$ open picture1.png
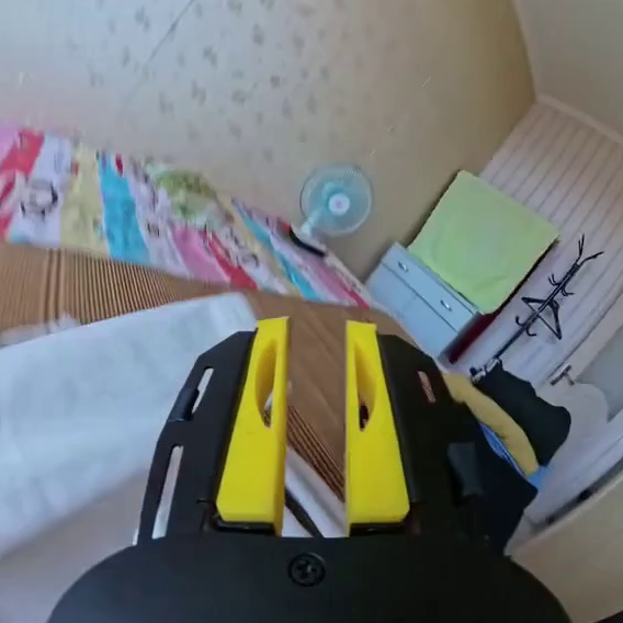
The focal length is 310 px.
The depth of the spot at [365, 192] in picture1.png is 1.51 m.
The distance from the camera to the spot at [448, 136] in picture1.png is 2.04 m.
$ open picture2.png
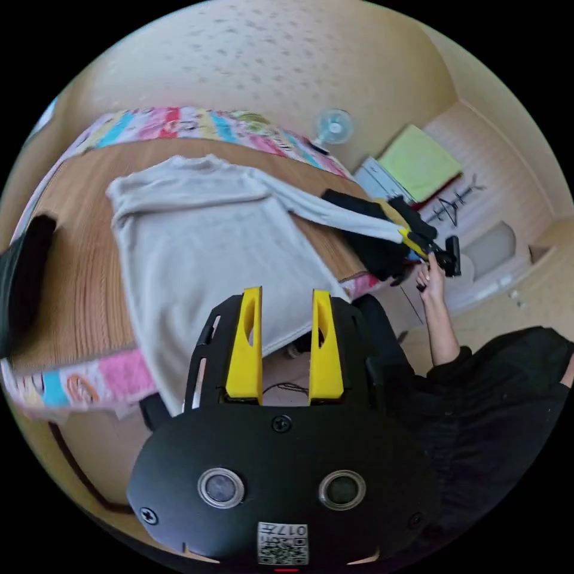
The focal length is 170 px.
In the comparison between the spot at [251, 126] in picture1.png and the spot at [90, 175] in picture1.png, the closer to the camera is the spot at [90, 175] in picture1.png.
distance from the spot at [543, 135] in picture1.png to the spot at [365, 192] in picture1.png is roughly 2.35 m
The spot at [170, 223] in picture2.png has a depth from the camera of 0.31 m.
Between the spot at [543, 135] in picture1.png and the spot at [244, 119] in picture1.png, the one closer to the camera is the spot at [244, 119] in picture1.png.
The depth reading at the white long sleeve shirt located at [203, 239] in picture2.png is 0.34 m.
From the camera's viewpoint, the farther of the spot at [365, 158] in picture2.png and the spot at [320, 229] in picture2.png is the spot at [365, 158] in picture2.png.
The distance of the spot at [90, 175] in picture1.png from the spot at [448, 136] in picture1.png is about 2.34 m.
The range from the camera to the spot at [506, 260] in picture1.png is 2.10 m.
